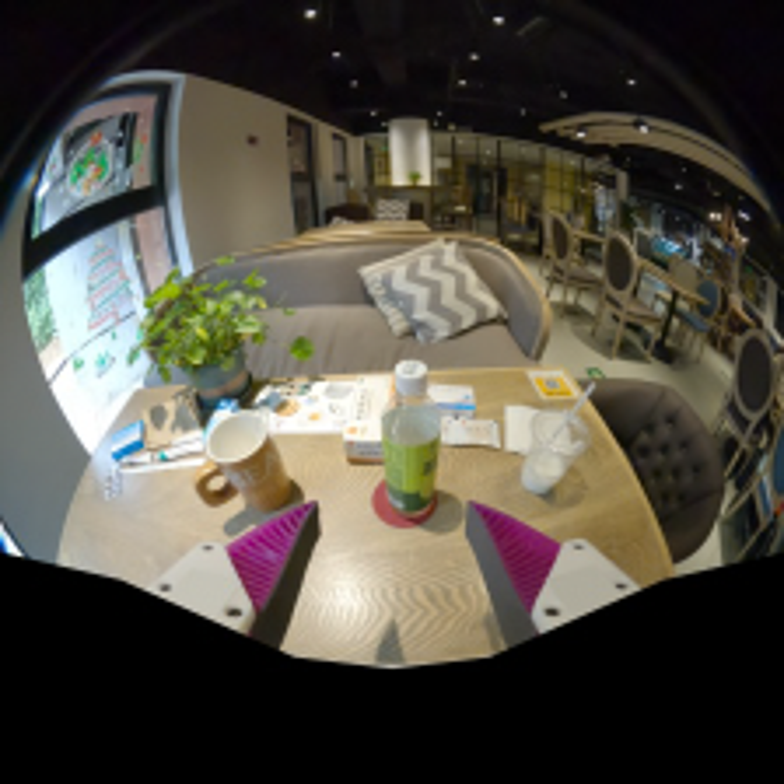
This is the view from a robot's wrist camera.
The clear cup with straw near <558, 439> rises 4.5 inches from the tabletop.
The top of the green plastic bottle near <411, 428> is 8.4 inches above the tabletop.
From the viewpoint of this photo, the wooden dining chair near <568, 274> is 91.9 inches away.
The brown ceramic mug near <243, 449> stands 5.0 inches high.
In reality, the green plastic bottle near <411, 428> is 2.1 inches wide.
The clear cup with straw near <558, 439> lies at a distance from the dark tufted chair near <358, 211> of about 159.0 inches.
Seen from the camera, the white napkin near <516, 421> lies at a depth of 20.4 inches.
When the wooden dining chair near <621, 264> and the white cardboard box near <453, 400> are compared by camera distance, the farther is the wooden dining chair.
